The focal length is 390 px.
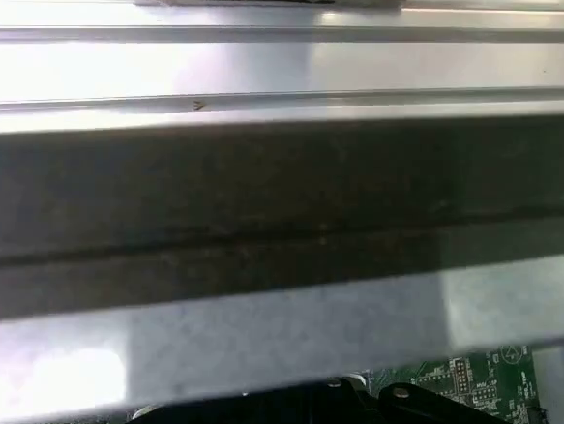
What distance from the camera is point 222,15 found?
0.683ft

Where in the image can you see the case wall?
(281, 196)

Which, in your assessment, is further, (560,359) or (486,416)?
(560,359)

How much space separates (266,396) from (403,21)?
217 millimetres

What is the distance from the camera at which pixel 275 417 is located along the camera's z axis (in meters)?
0.095

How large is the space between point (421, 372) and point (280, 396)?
0.109 metres

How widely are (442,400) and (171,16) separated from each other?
0.211m

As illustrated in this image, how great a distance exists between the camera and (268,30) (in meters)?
0.210

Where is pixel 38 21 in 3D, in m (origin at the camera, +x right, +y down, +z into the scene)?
(-0.122, -0.095, 0.189)

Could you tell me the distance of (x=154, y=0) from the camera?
0.665ft

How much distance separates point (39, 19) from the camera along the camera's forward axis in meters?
0.189

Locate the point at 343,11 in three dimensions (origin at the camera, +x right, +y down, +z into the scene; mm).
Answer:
(36, -117, 221)

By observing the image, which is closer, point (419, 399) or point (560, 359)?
point (419, 399)

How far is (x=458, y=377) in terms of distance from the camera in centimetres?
18.8

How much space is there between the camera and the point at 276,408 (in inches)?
3.90

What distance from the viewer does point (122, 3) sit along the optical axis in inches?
7.84

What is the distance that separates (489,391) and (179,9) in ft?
0.834
